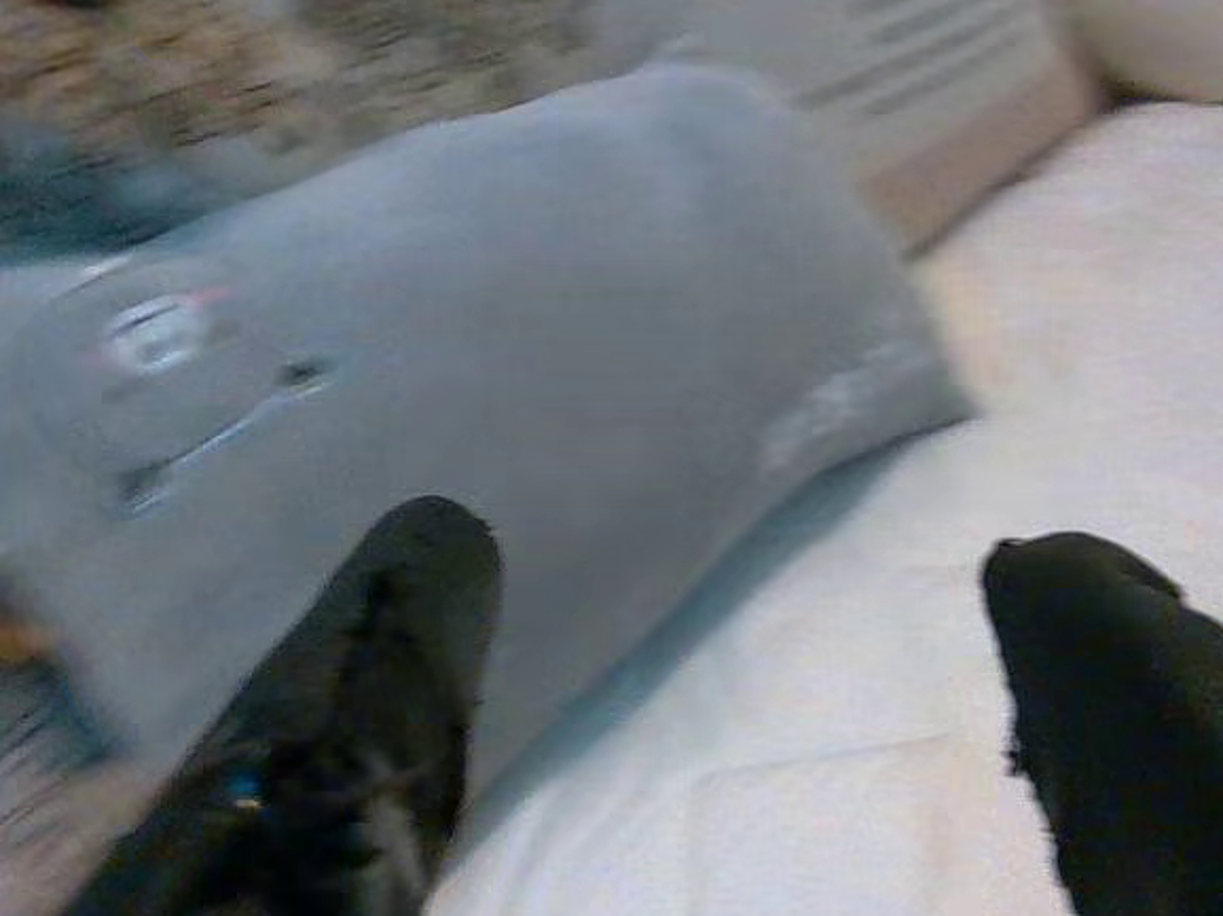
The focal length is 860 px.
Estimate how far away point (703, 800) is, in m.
0.279
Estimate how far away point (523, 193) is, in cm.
30.2
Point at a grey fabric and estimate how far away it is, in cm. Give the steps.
Pixel: (599, 316)
Opposite edges: (33, 601), (915, 296)
Apparent size = √((915 - 33)² + (601 - 296)²) = 933 px
True size ≈ 35.2 cm
Depth = focal length · true size / apparent size = 860 · 35.2 / 933 = 32.4 cm
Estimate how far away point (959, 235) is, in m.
0.653
